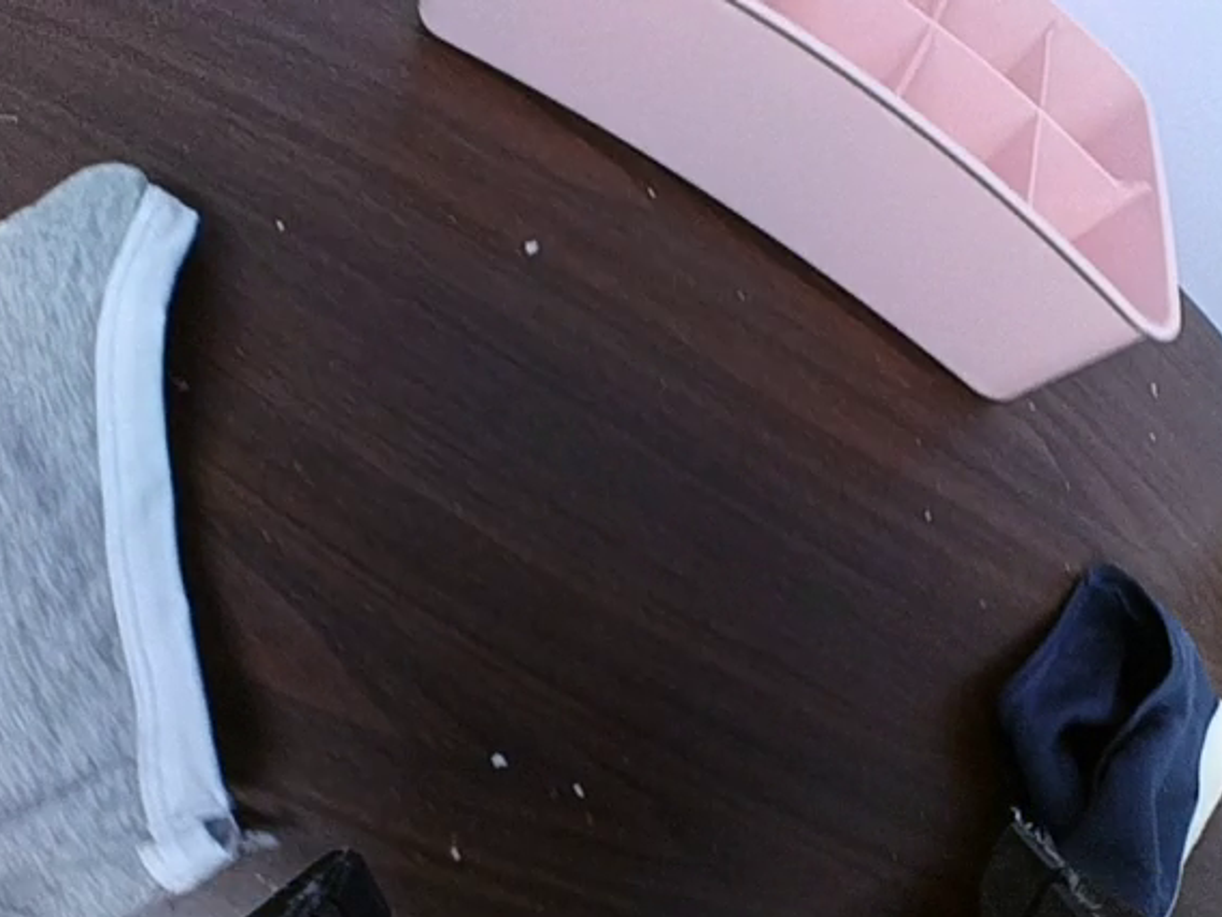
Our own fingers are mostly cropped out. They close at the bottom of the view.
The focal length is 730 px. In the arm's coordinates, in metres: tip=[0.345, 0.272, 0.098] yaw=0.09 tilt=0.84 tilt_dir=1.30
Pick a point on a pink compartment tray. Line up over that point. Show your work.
Pink compartment tray: pixel (945, 151)
Where the gripper would land: (562, 846)
Error right in the picture ≈ 0.084 m
Error up in the picture ≈ 0.179 m
Picture right, in the arm's axes = (cos(yaw), sin(yaw)) = (cos(0.09), sin(0.09)) = (0.996, 0.090)
Picture up, in the arm's axes = (-sin(yaw), cos(yaw)) = (-0.090, 0.996)
Move = error right * picture right + error up * picture up = 0.084 * (0.996, 0.090) + 0.179 * (-0.090, 0.996) = (0.068, 0.186) m
Goal = tip + move = (0.345, 0.272) + (0.068, 0.186) = (0.413, 0.458) m
Distance to move = sqrt(0.068^2 + 0.186^2) = 0.198 m
Lined up already (within 0.02 m)? 0.198 >= 0.02, so no
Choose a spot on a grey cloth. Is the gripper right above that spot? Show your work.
Grey cloth: pixel (54, 720)
Where the gripper would land: (562, 846)
Error right in the picture ≈ -0.126 m
Error up in the picture ≈ 0.019 m
Picture right, in the arm's axes = (cos(yaw), sin(yaw)) = (cos(0.09), sin(0.09)) = (0.996, 0.090)
Picture up, in the arm's axes = (-sin(yaw), cos(yaw)) = (-0.090, 0.996)
Move = error right * picture right + error up * picture up = -0.126 * (0.996, 0.090) + 0.019 * (-0.090, 0.996) = (-0.127, 0.008) m
Goal = tip + move = (0.345, 0.272) + (-0.127, 0.008) = (0.218, 0.280) m
Distance to move = sqrt((-0.127)^2 + 0.008^2) = 0.127 m
Lined up (within 0.02 m)? 0.127 >= 0.02, so no
